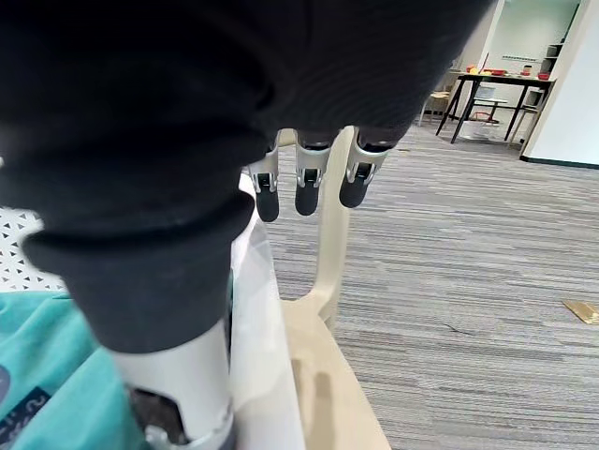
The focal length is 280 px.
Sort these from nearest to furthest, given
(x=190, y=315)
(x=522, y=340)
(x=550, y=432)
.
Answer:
(x=190, y=315) < (x=550, y=432) < (x=522, y=340)

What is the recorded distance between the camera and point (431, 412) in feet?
2.114

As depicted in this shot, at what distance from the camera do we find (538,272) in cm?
112.2

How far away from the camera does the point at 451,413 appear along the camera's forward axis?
25.26 inches

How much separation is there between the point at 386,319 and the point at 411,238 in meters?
0.561

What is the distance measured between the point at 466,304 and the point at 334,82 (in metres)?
1.100

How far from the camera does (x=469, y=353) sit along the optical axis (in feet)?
2.571

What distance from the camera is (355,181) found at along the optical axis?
0.462 feet

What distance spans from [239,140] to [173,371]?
5.4 centimetres

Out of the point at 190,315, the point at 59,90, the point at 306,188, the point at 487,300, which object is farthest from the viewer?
the point at 487,300

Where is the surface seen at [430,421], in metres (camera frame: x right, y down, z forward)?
(0.308, 0.407, 0.628)

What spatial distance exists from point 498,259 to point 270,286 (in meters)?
1.357

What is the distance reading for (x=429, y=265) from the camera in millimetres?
1133

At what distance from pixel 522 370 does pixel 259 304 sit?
0.916m

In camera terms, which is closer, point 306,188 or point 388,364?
point 306,188

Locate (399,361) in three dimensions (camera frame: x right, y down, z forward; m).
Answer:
(0.285, 0.329, 0.755)

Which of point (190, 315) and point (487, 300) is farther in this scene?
point (487, 300)

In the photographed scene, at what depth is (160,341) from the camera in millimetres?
60

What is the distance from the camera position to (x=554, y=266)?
3.807ft

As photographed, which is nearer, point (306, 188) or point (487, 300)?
point (306, 188)

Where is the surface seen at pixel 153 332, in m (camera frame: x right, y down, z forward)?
(-0.028, 0.020, 0.058)

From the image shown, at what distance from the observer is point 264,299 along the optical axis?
156 millimetres

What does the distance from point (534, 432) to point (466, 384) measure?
15.0 centimetres
